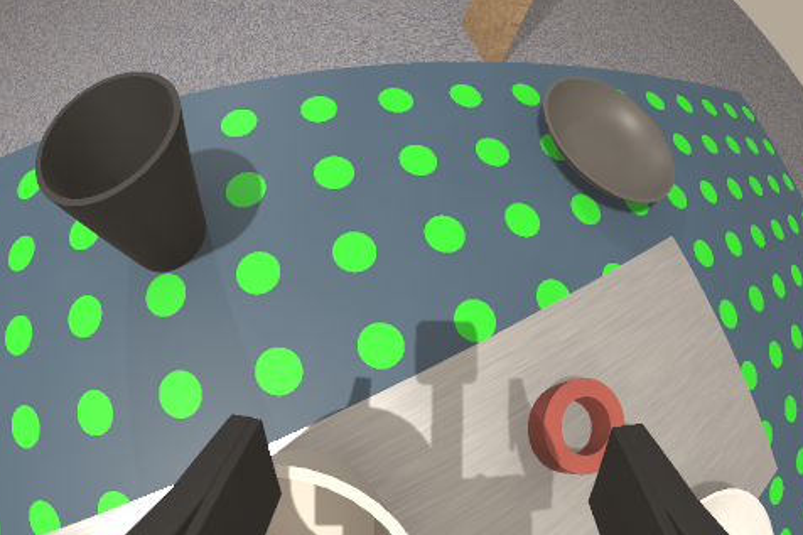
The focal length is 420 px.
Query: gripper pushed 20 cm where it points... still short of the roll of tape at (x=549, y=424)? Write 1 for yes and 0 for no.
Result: 0
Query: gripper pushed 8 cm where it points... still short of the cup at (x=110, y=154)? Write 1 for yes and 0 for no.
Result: 1
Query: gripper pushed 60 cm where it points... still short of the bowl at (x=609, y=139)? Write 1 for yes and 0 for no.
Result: 0
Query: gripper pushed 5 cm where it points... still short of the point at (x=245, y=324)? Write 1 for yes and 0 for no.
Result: 1
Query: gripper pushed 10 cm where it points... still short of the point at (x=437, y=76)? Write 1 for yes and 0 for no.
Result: 1
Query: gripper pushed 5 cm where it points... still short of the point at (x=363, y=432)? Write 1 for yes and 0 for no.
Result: 1
